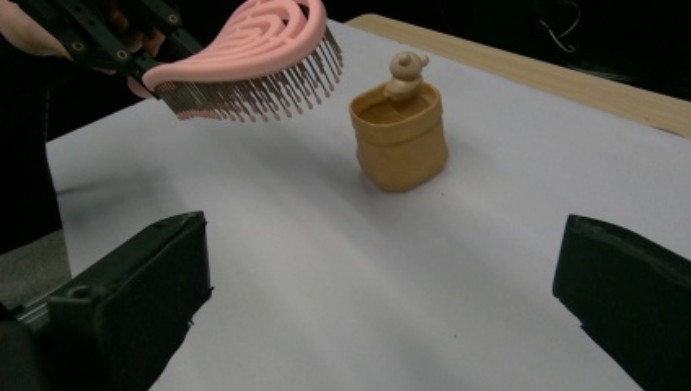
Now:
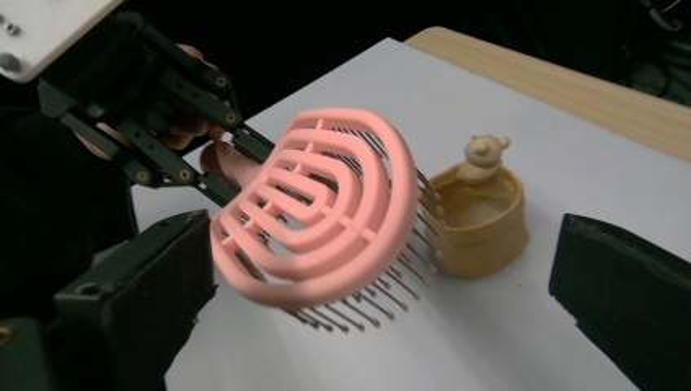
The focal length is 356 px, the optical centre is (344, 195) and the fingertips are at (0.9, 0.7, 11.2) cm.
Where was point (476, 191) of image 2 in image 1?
[401, 113]
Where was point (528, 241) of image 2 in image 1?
[449, 159]
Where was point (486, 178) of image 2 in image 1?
[409, 92]
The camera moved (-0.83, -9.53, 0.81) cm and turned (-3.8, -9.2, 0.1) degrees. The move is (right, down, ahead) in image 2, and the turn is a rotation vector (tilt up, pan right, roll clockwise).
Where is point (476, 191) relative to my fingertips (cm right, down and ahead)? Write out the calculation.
Same point in image 1: (401, 113)
Lens distortion: small
Corrected for the turn = (401, 113) rotated by (3.8, 9.2, -0.1) degrees = (463, 84)
Parallax in y = 84 - 191 = -107 px
Pixels from centre = 84 - 195 = -111 px
Depth = (focal length * move down - pixels from centre * move ahead) / parallax = (356 * (-9.53) - (-111) * 0.81) / (-107) = (-3392.68 - (-89.91)) / (-107) = -3302.77 / (-107) = 30.9 cm
Right of the camera = (x - centre x) * depth / focal length = (476 - 344) * 30.9 / 356 = 11.5 cm
Down from the camera = (y - centre y) * depth / focal length = (191 - 195) * 30.9 / 356 = -0.3 cm
From the fingertips = (right, down, depth) - fingertips = (11.5, -0.3, 30.9) - (0.9, 0.7, 11.2) = (10.6, -1.0, 19.7) cm
Would closing now pinch that exact spot? no
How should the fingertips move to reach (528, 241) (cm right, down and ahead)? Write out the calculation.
Same point in image 1: (449, 159)
Lens distortion: small
Corrected for the turn = (449, 159) rotated by (3.8, 9.2, -0.1) degrees = (516, 132)
Parallax in y = 132 - 241 = -109 px
Pixels from centre = 132 - 195 = -63 px
Depth = (focal length * move down - pixels from centre * move ahead) / parallax = (356 * (-9.53) - (-63) * 0.81) / (-109) = (-3392.68 - (-51.03)) / (-109) = -3341.65 / (-109) = 30.7 cm
Right of the camera ≈ 16.0 cm
Down from the camera ≈ 4.1 cm
From the fingertips = (right, down, depth) - fingertips = (16.0, 4.1, 30.7) - (0.9, 0.7, 11.2) = (15.1, 3.4, 19.5) cm
Would closing now pinch that exact spot? no
